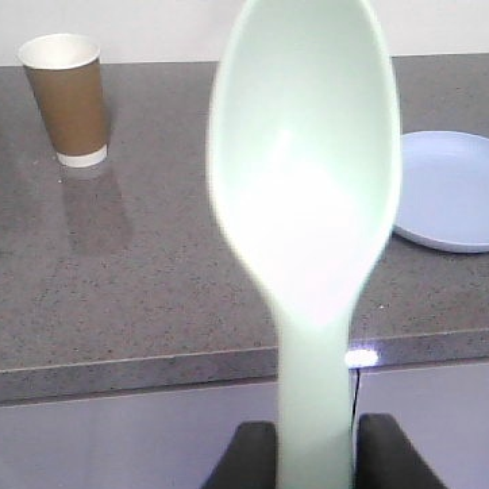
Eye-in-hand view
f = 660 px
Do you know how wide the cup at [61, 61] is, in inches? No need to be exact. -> From the image, the width of the cup at [61, 61] is estimated at 3 inches.
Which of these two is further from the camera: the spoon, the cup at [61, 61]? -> Checking the spoon against the cup at [61, 61], the farther from the camera turns out to be the cup.
